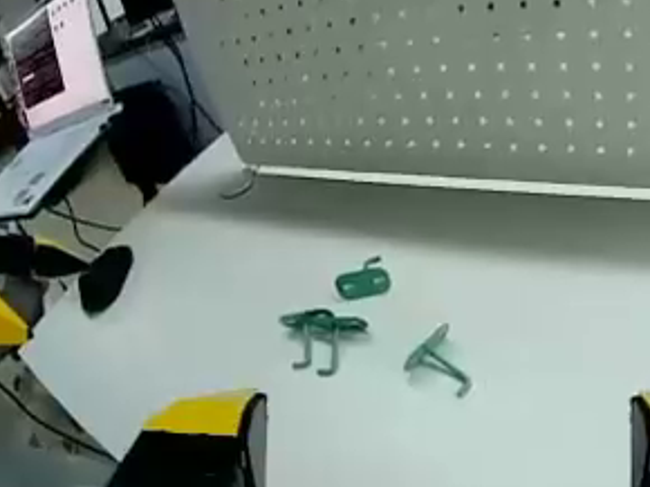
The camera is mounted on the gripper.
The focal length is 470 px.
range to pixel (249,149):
598 millimetres
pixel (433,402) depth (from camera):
294 millimetres
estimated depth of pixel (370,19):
371 millimetres
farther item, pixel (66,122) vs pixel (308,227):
Pixel (66,122)
